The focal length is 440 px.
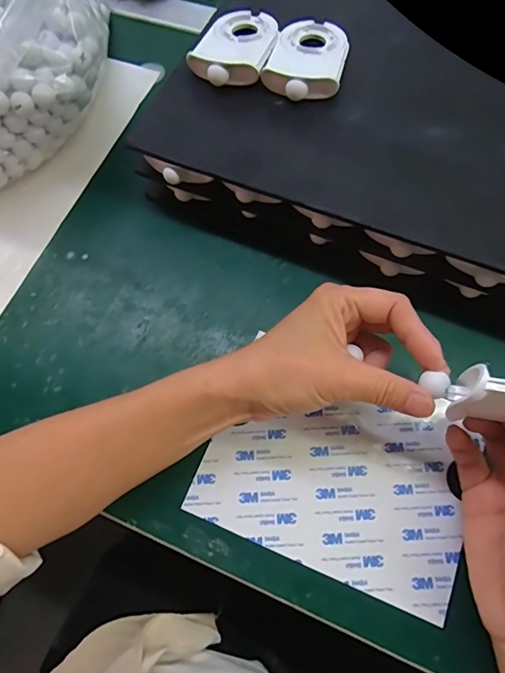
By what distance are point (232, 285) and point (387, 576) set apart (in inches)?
9.11

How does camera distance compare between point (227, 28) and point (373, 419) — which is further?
point (227, 28)

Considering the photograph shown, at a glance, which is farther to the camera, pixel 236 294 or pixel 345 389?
pixel 236 294

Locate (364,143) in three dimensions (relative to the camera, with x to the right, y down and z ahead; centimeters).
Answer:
(8.2, -14.1, 32.4)

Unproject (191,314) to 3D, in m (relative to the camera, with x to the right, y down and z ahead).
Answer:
(-0.048, -0.018, 0.348)

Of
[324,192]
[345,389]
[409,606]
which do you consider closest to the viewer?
[345,389]

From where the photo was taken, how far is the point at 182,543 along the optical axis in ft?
0.94

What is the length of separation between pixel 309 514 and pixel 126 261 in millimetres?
244

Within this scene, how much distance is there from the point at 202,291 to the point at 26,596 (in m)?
0.40

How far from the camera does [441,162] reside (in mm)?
316

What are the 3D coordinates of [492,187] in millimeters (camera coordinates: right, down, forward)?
(165, -103, 304)

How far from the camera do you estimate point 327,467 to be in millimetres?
300

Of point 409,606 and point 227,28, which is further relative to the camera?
point 227,28

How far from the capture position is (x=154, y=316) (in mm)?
349

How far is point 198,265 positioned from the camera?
367mm

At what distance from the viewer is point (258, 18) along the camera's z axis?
373 mm

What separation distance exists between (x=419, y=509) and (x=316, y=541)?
70 mm

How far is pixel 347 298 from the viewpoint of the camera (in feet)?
0.83

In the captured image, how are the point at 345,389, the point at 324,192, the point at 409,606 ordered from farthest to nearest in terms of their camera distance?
1. the point at 324,192
2. the point at 409,606
3. the point at 345,389

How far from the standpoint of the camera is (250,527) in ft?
0.95

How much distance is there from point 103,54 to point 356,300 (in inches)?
14.69

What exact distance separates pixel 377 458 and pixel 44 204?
1.135ft

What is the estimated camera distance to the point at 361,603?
27.2 cm
